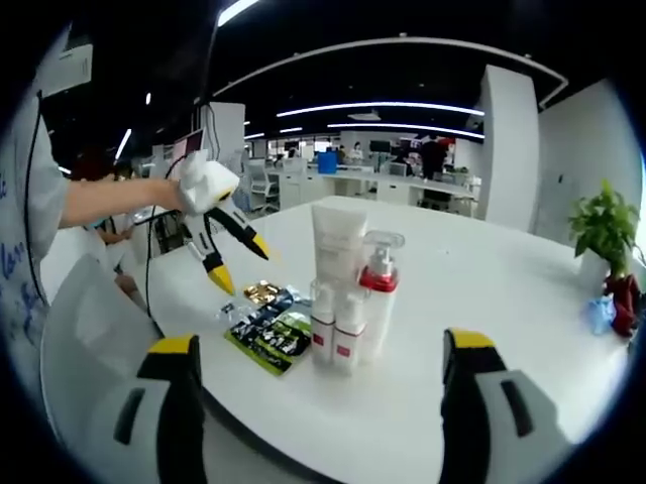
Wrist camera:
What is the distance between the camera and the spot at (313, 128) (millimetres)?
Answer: roughly 5191 mm
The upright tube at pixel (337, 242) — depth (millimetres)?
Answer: roughly 204 mm
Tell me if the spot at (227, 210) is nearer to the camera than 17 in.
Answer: yes
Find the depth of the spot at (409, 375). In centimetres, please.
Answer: roughly 20.6 cm
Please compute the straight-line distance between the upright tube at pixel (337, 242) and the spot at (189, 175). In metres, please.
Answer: roughly 0.201 m
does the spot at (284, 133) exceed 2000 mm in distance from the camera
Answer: yes
